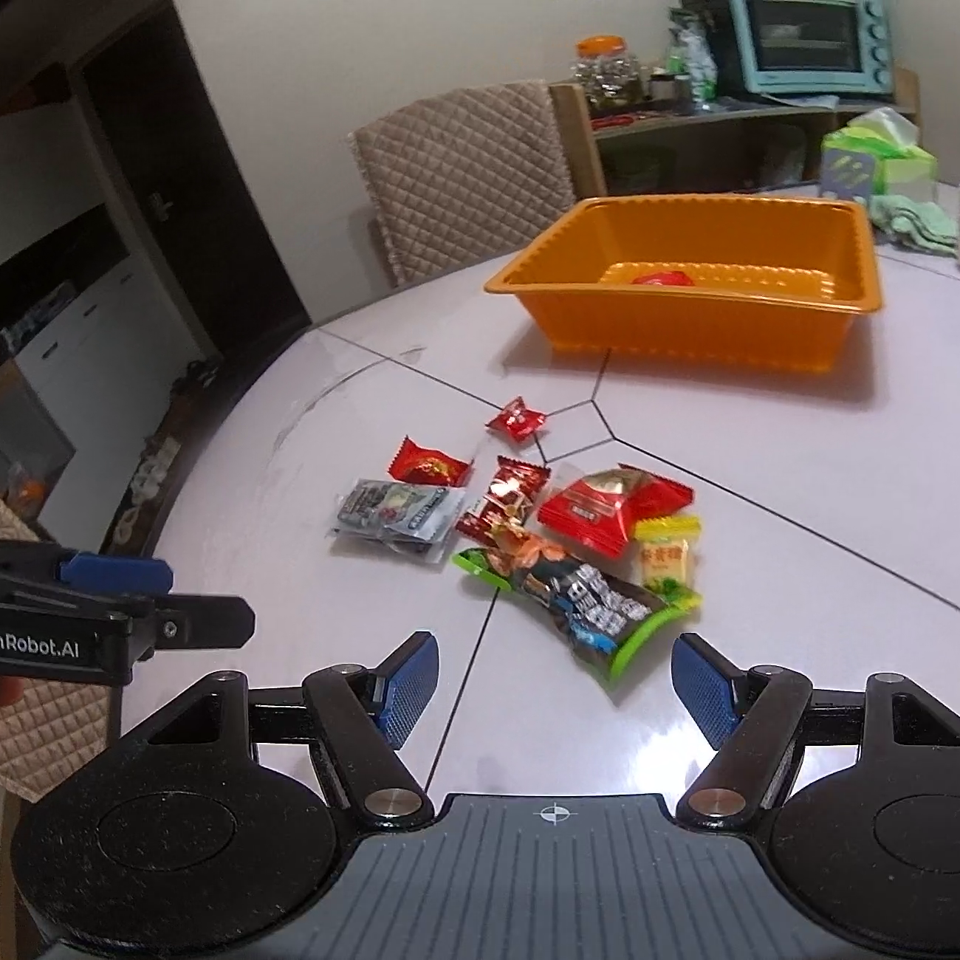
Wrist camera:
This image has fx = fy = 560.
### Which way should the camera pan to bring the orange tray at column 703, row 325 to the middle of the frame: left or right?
right

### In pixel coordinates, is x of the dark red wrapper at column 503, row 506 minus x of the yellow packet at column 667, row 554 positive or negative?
negative

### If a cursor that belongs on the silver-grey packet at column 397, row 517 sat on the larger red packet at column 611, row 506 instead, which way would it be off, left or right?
right

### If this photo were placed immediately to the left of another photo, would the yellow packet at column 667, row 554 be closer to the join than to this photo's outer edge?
yes

